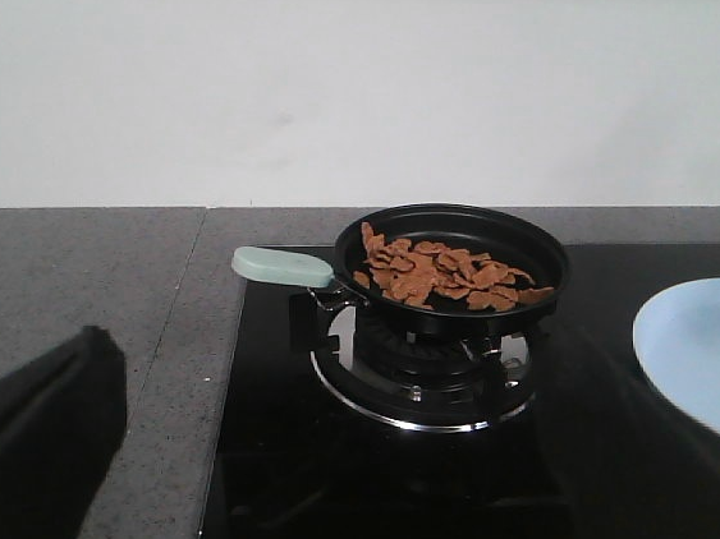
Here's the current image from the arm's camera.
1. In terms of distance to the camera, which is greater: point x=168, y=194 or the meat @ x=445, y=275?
point x=168, y=194
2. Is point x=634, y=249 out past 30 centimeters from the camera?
yes
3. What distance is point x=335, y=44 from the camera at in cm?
62.5
